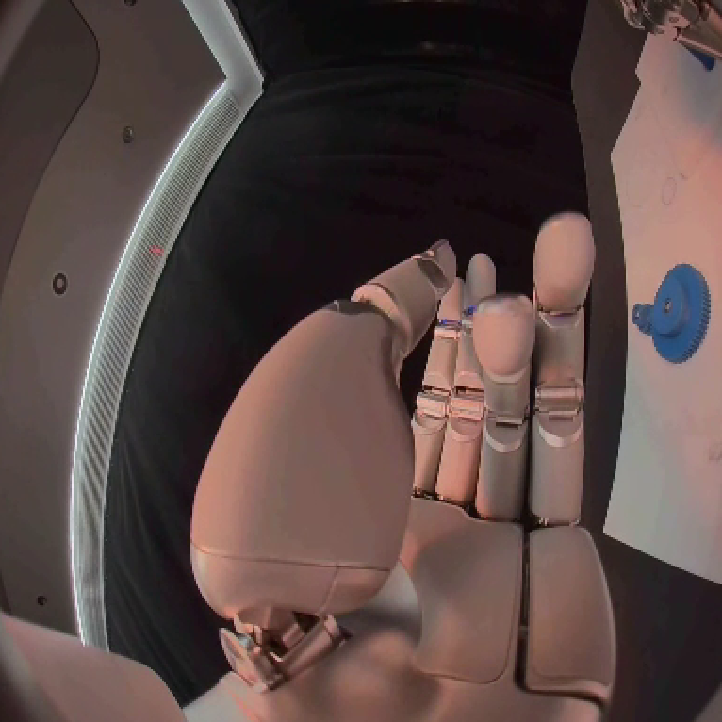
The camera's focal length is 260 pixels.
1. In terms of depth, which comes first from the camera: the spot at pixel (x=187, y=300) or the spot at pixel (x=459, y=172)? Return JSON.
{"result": "spot at pixel (x=459, y=172)"}
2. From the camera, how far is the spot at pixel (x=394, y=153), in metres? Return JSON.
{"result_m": 0.757}
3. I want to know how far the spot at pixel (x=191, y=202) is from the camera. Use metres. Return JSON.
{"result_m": 1.330}
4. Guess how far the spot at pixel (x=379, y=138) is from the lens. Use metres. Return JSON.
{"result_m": 0.800}
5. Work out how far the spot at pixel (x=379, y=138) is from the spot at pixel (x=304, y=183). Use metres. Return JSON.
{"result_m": 0.318}
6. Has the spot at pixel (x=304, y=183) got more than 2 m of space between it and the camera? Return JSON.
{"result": false}
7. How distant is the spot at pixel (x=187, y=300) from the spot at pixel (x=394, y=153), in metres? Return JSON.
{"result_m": 1.018}
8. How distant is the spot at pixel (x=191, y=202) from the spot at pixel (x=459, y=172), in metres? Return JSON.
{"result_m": 1.585}
